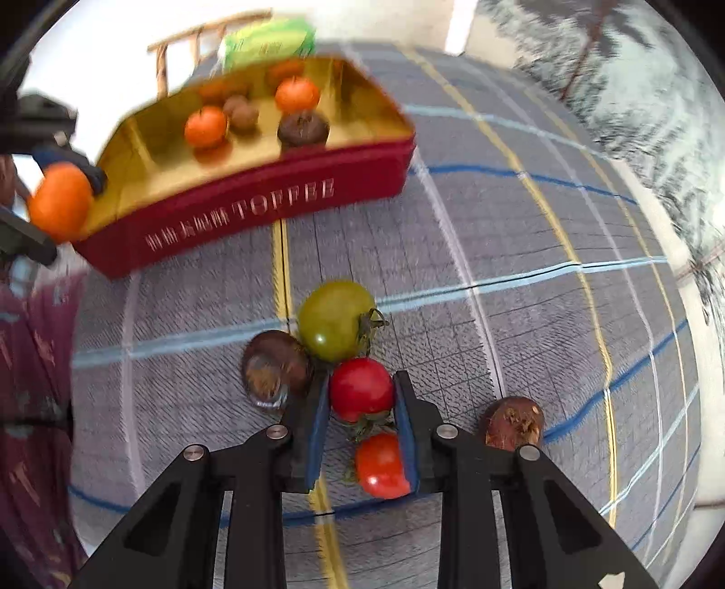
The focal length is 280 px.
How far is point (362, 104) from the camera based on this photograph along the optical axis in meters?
0.20

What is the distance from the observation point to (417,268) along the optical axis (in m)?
0.17

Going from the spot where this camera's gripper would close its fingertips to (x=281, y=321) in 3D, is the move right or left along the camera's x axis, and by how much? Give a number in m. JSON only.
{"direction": "left", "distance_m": 0.044}

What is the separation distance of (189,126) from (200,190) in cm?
12.6

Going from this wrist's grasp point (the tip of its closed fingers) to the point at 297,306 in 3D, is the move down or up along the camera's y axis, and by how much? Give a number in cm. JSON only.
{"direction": "up", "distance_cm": 3.8}

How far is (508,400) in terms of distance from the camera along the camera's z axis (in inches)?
5.02

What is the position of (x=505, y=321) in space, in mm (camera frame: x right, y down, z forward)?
(90, 8, 158)

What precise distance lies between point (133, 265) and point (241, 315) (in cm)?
8.6

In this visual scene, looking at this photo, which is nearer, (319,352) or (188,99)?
(319,352)

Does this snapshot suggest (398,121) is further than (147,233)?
Yes

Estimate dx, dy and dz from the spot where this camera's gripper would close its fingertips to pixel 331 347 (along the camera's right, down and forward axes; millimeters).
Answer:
(-13, -20, -14)

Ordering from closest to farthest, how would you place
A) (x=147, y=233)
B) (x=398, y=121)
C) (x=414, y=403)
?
(x=414, y=403) < (x=147, y=233) < (x=398, y=121)

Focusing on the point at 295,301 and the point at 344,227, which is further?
the point at 344,227

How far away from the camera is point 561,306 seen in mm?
164

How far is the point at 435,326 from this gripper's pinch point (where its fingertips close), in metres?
0.05

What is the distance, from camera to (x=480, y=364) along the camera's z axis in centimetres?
14.7

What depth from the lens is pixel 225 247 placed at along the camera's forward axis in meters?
0.16

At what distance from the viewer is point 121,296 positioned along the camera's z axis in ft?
0.46

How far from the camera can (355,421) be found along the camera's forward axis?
0.350 ft

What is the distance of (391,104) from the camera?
15.4cm

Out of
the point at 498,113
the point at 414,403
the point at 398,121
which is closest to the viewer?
the point at 414,403

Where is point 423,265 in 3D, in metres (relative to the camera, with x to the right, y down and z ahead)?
(0.039, -0.026, 0.166)

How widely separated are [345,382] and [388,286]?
7.0 cm

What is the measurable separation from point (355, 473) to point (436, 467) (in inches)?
2.74

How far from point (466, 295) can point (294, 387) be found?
113mm

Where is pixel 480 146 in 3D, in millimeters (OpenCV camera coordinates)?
(118, -159, 223)

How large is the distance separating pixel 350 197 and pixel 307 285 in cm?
6.1
